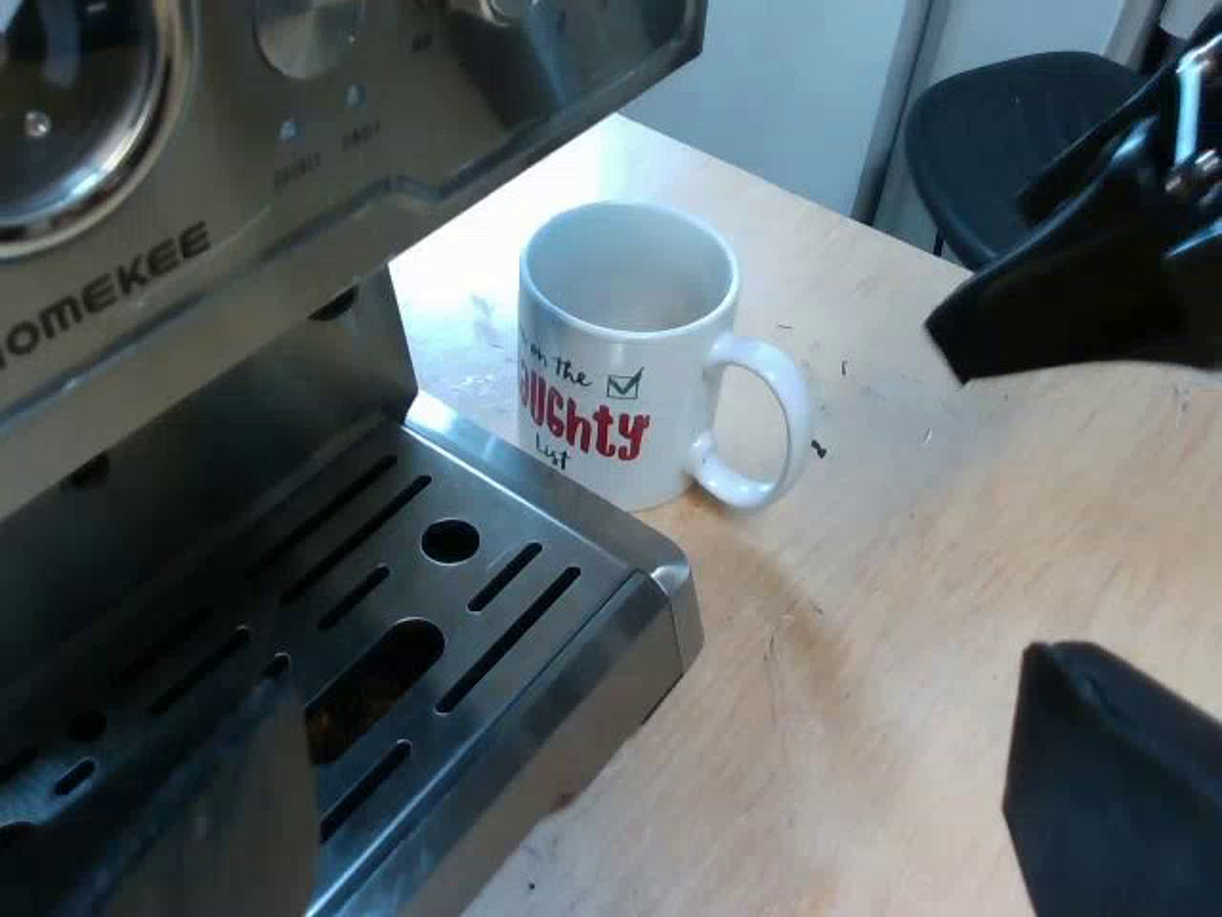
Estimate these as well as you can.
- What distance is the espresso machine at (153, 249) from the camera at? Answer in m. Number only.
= 0.152
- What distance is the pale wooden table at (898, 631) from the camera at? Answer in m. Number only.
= 0.434
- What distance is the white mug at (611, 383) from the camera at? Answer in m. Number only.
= 0.405
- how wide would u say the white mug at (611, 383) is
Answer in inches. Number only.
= 3.9
